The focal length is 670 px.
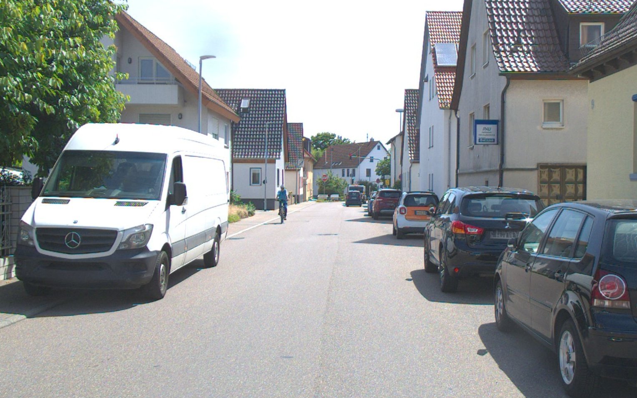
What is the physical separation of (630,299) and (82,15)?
10483 mm

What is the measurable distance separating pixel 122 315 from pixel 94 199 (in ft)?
6.29

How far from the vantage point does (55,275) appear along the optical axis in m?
9.08

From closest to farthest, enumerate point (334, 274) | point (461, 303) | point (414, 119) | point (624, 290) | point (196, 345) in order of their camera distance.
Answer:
point (624, 290) < point (196, 345) < point (461, 303) < point (334, 274) < point (414, 119)

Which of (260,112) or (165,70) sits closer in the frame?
(165,70)

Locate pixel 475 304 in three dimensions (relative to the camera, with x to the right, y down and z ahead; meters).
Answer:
(2.16, 1.39, 9.25)

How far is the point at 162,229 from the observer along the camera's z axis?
32.3 ft

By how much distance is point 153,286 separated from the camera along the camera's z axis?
31.8 ft

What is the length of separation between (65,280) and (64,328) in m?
1.26

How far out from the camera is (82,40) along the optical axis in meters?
12.4

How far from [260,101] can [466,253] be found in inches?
1889

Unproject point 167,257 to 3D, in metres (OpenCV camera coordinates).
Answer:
(-2.23, 0.83, 10.07)

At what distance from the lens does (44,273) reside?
29.8ft

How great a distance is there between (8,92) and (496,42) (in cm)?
1685

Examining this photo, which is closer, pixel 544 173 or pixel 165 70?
pixel 544 173

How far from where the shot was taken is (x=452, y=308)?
9.06 metres

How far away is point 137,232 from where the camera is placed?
9333 millimetres

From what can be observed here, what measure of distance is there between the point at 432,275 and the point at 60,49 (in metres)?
7.30

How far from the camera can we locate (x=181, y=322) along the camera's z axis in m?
8.09

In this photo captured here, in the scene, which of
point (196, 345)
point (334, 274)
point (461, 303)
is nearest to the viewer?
point (196, 345)

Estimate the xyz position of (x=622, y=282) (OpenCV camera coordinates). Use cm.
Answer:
(219, 57, 480)

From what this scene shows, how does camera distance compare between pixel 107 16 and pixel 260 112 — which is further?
pixel 260 112

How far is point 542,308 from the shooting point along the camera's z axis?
6.05m
